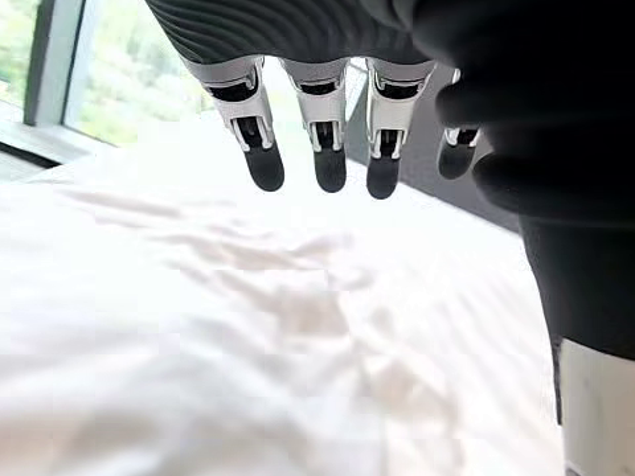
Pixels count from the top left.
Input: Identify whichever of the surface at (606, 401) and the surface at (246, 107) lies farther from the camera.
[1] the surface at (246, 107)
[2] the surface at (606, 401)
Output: [1] the surface at (246, 107)
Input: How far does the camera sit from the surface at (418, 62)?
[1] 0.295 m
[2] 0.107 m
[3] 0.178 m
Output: [2] 0.107 m
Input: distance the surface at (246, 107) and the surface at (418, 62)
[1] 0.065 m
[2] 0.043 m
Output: [1] 0.065 m
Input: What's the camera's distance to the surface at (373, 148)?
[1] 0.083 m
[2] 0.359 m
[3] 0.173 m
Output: [3] 0.173 m
